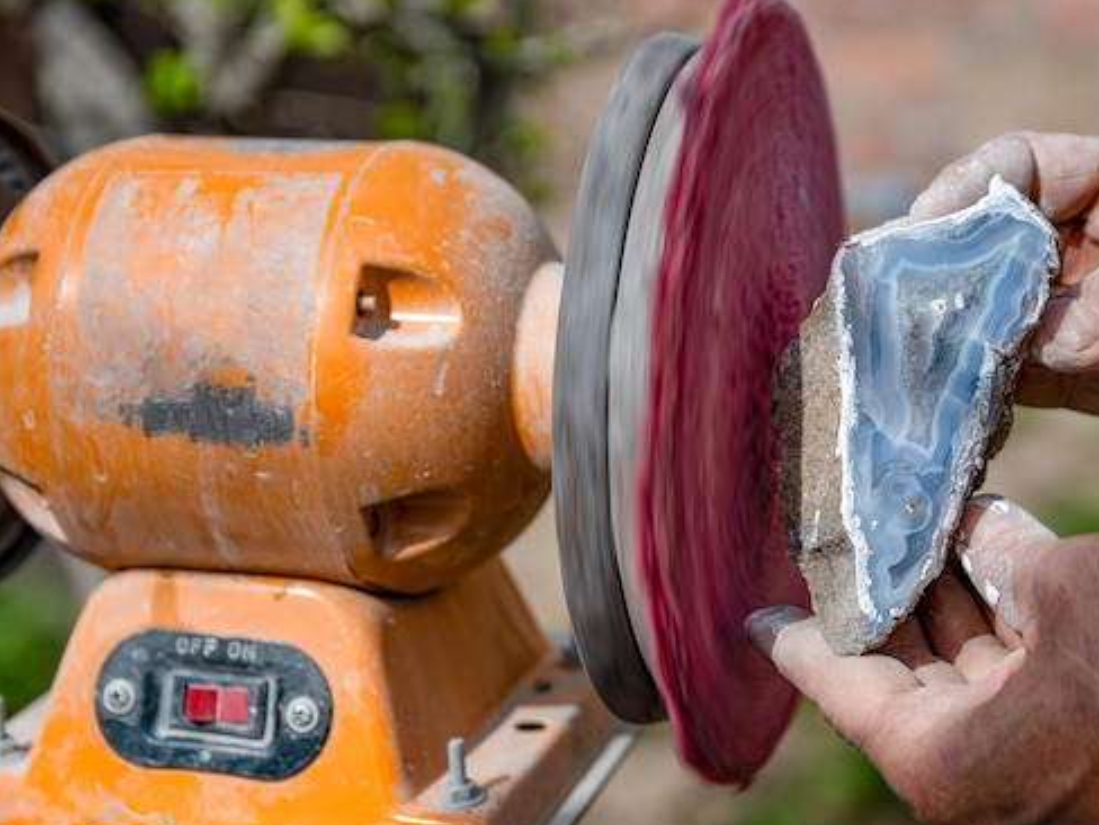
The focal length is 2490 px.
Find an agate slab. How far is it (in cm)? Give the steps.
Pixel: (904, 404)
Endpoints: (827, 639), (994, 183)
Size in pixels = √((994 - 827)² + (639 - 183)²) = 486 px
True size ≈ 11.7 cm
Distance = focal length × true size / size in pixels = 2490 × 11.7 / 486 = 59.9 cm
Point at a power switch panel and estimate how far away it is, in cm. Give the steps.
Pixel: (215, 704)
Endpoints: (97, 693), (332, 717)
Size in pixels = √((332 - 97)² + (717 - 693)²) = 236 px
True size ≈ 6.1 cm
Distance = focal length × true size / size in pixels = 2490 × 6.1 / 236 = 64.4 cm
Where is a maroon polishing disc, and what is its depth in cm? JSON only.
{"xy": [728, 375], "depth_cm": 60.2}
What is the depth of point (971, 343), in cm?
59.8
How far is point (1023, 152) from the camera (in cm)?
66.7
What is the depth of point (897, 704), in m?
0.59
